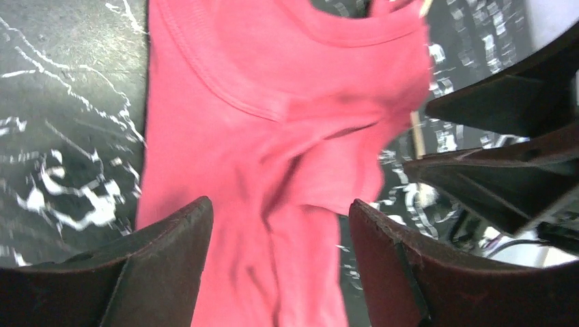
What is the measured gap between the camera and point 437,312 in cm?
6.5

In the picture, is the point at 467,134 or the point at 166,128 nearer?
the point at 166,128

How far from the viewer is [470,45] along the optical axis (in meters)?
0.345

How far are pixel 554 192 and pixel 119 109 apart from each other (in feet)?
0.797

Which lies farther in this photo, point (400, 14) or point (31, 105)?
point (400, 14)

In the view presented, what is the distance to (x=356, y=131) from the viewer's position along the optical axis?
0.239 m

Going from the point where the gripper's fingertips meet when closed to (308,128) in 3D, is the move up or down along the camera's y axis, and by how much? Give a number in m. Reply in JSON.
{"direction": "up", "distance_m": 0.045}

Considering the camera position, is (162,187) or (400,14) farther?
(400,14)

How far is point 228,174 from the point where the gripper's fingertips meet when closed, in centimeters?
5.3

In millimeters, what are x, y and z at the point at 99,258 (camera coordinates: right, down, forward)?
(-45, 22, 71)

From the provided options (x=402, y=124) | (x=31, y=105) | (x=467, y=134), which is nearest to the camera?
(x=31, y=105)

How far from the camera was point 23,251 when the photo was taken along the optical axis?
14.7 cm

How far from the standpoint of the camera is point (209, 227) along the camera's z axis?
14.6cm

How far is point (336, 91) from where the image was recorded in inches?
8.90

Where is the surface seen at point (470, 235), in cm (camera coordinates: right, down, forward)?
(25.8, 9.6, 40.6)

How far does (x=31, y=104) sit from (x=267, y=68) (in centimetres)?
13.1

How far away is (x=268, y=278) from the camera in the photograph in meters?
0.225

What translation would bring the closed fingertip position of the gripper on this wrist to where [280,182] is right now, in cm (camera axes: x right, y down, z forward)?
(0.0, -0.6, 5.9)

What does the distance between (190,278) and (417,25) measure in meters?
0.262

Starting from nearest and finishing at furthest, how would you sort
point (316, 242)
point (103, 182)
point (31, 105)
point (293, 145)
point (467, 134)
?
point (31, 105) → point (103, 182) → point (293, 145) → point (316, 242) → point (467, 134)

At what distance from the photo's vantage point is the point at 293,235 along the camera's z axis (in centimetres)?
22.6

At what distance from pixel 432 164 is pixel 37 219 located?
0.232 metres

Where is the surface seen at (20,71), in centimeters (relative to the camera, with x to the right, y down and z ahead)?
(-12.3, -4.4, 13.6)

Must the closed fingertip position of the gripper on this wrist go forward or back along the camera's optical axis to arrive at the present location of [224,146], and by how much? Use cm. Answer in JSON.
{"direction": "forward", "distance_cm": 3.7}

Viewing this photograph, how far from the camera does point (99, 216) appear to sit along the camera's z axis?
16.3 centimetres

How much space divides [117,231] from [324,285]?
0.166m

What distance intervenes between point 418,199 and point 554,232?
0.168m
